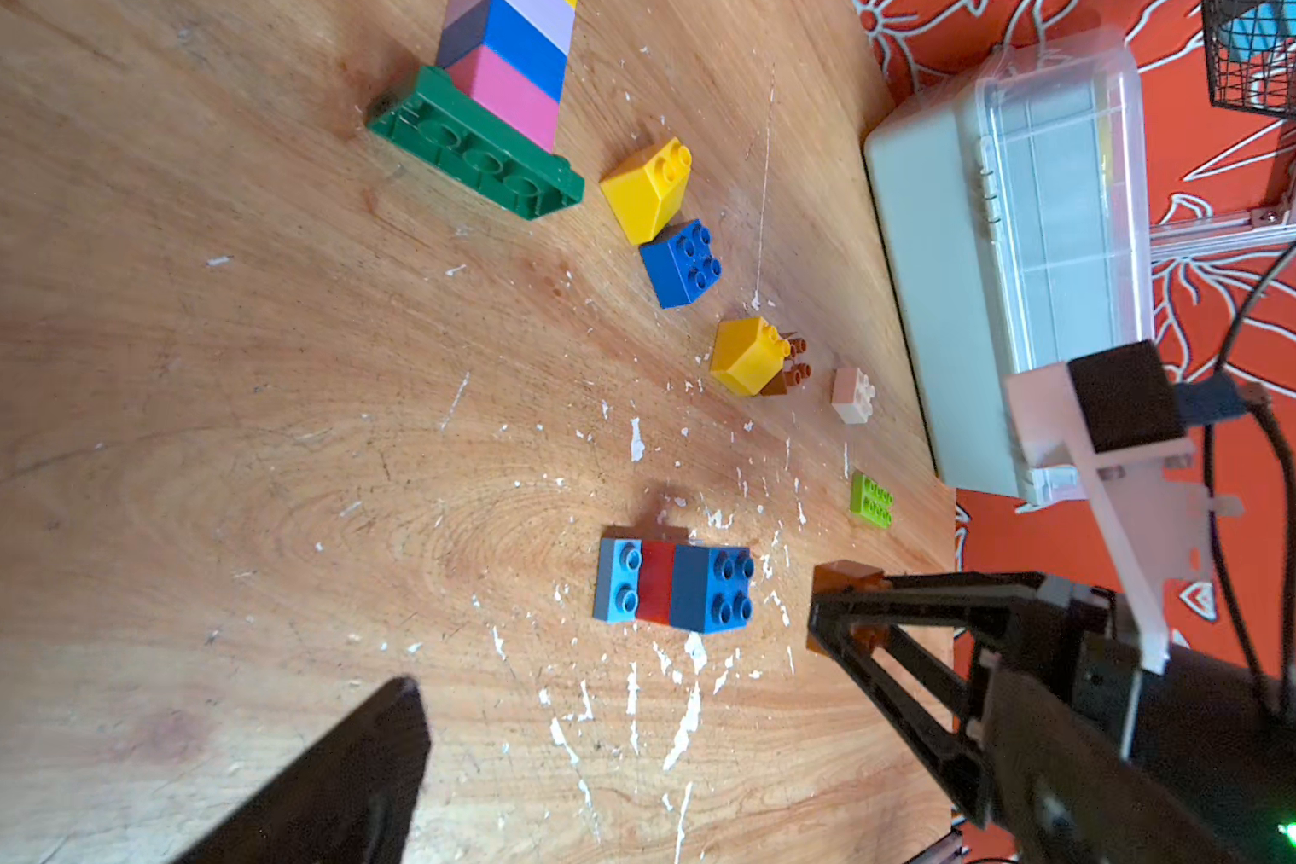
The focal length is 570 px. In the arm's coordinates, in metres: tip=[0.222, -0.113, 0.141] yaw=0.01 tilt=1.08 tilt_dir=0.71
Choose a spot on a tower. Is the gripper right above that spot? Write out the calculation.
Tower: pixel (507, 44)
Going straight down, the gripper lands at: (348, 599)
Offset right in the picture ~ 0.025 m
Offset up in the picture ~ 0.168 m
Picture right, in the arm's axes = (cos(yaw), sin(yaw)) = (cos(0.01), sin(0.01)) = (1.000, 0.010)
Picture up, in the arm's axes = (-sin(yaw), cos(yaw)) = (-0.010, 1.000)
Move = offset right * picture right + offset up * picture up = 0.025 * (1.000, 0.010) + 0.168 * (-0.010, 1.000) = (0.023, 0.168) m
Target = tip + move = (0.222, -0.113) + (0.023, 0.168) = (0.245, 0.055) m
Distance to move = sqrt(0.023**2 + 0.168**2) = 0.170 m
Lined up (within 0.02 m)? 0.170 >= 0.02, so no
